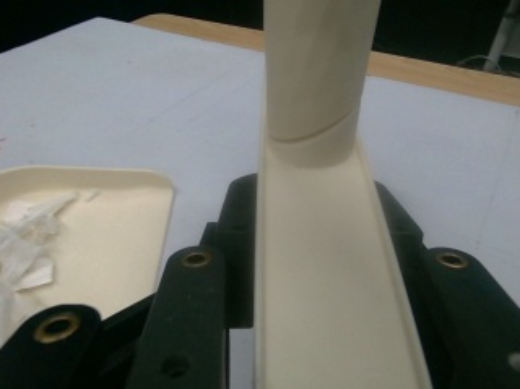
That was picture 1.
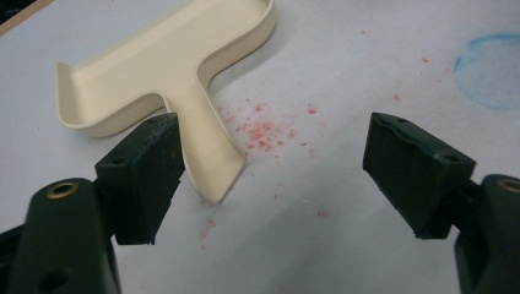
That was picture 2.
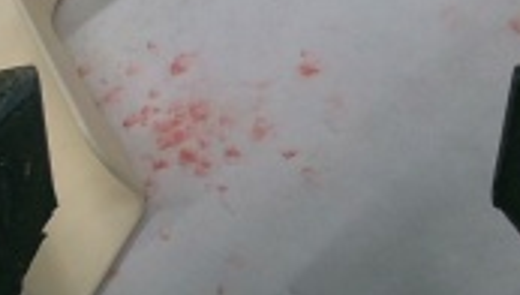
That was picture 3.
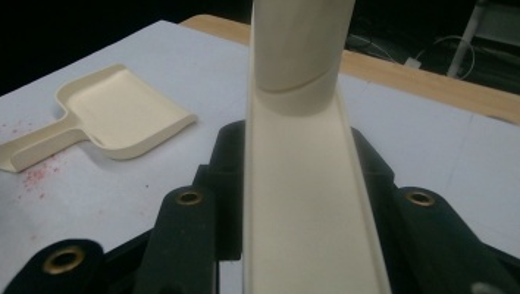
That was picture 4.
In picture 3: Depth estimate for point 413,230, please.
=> 12.9 cm.
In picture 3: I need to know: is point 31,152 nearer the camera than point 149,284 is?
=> Yes.
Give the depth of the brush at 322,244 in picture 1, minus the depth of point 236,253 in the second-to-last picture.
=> -5.9 cm.
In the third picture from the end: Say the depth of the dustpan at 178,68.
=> 20.1 cm.
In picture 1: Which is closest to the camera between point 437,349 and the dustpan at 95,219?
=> Point 437,349.
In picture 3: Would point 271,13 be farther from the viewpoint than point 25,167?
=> Yes.
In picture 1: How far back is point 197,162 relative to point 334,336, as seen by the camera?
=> 17.5 cm.
